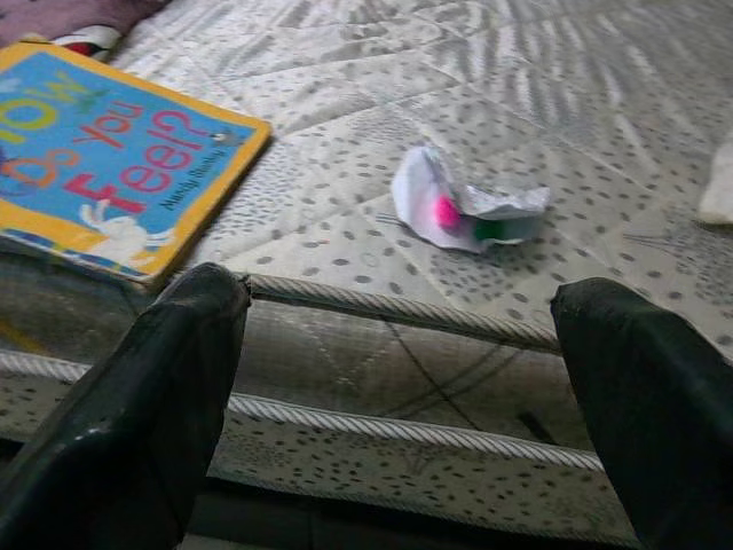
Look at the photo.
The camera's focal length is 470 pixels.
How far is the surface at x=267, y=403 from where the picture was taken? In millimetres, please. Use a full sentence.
The depth of the surface at x=267, y=403 is 265 mm.
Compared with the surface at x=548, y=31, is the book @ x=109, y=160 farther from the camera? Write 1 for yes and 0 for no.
0
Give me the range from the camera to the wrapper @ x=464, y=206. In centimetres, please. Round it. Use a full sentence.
From the lens, the wrapper @ x=464, y=206 is about 26 cm away.
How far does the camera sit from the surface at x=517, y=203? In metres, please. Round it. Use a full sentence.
The range from the camera to the surface at x=517, y=203 is 0.25 m.
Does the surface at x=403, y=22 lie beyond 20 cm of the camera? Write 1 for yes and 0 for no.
1
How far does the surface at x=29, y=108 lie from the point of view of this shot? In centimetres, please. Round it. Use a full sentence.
The surface at x=29, y=108 lies at roughly 29 cm from the camera.
